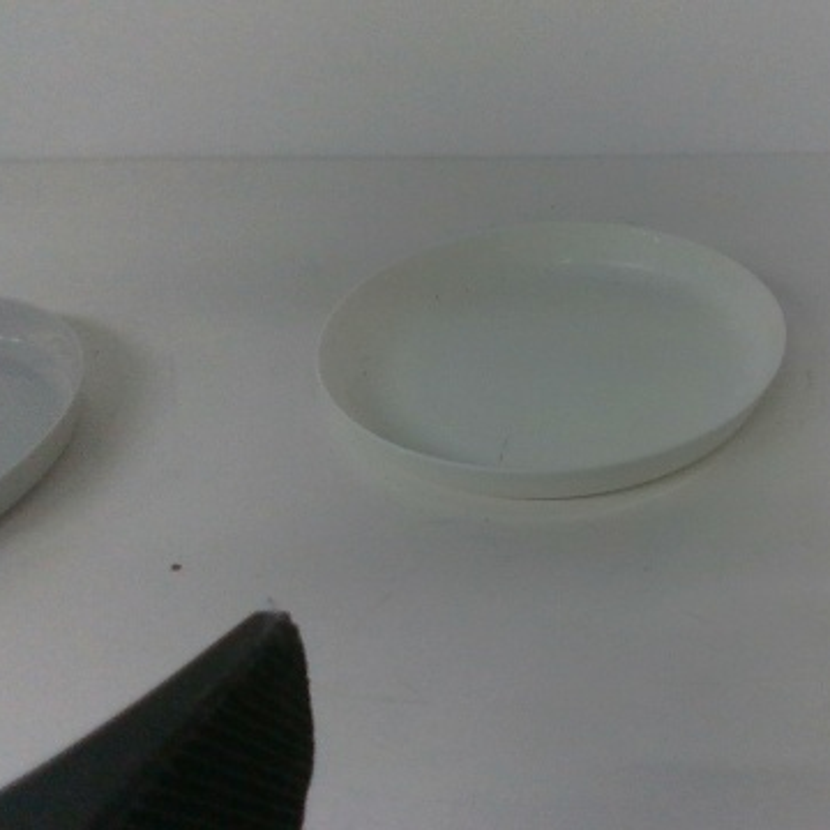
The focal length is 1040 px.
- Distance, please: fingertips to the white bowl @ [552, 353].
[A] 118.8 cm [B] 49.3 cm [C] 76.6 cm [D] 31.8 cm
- D
